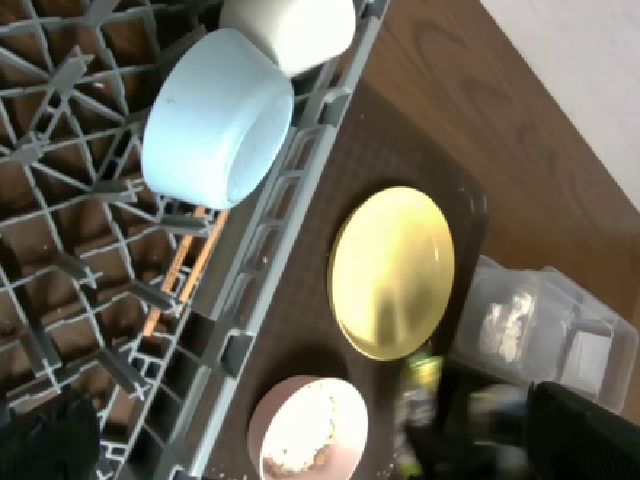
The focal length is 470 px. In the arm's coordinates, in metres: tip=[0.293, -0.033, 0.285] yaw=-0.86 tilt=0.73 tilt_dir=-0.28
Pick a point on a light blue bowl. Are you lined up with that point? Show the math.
Light blue bowl: pixel (217, 127)
Going straight down, the gripper lands at: (54, 264)
Offset right in the image ≈ 0.067 m
Offset up in the image ≈ 0.084 m
Image right, in the arm's axes = (cos(yaw), sin(yaw)) = (cos(-0.86), sin(-0.86)) = (0.652, -0.758)
Image up, in the arm's axes = (-sin(yaw), cos(yaw)) = (0.758, 0.652)
Move = offset right * image right + offset up * image up = 0.067 * (0.652, -0.758) + 0.084 * (0.758, 0.652) = (0.107, 0.004) m
Target = tip + move = (0.293, -0.033) + (0.107, 0.004) = (0.400, -0.029) m
Distance to move = sqrt(0.107^2 + 0.004^2) = 0.107 m
Lined up (within 0.02 m)? 0.107 >= 0.02, so no
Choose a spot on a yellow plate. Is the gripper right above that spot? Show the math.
Yellow plate: pixel (392, 264)
Going straight down, the gripper lands at: (54, 264)
Offset right in the image ≈ 0.330 m
Offset up in the image ≈ -0.021 m
Image right, in the arm's axes = (cos(yaw), sin(yaw)) = (cos(-0.86), sin(-0.86)) = (0.652, -0.758)
Image up, in the arm's axes = (-sin(yaw), cos(yaw)) = (0.758, 0.652)
Move = offset right * image right + offset up * image up = 0.330 * (0.652, -0.758) + (-0.021) * (0.758, 0.652) = (0.199, -0.264) m
Target = tip + move = (0.293, -0.033) + (0.199, -0.264) = (0.492, -0.297) m
Distance to move = sqrt(0.199^2 + (-0.264)^2) = 0.331 m
Lined up (within 0.02 m)? 0.331 >= 0.02, so no
